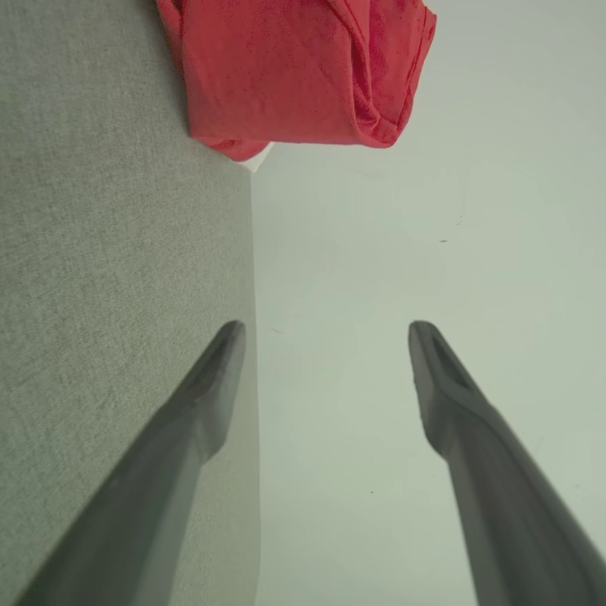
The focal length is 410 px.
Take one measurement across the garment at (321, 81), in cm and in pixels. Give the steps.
True span ≈ 11.8 cm
Edge pixels: (184, 81), (418, 81)
Apparent span = 418 - 184 = 234 px
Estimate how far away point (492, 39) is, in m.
0.452
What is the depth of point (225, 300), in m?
0.321
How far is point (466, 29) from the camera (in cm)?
45.0
